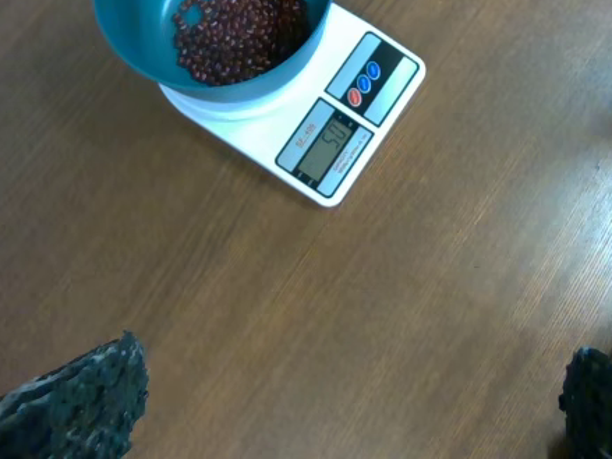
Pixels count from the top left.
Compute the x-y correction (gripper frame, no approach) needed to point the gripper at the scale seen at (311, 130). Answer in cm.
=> left by 4.3 cm and down by 3.5 cm
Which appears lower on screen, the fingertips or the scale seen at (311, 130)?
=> the fingertips
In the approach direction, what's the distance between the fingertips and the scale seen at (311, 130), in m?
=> approximately 0.296 m
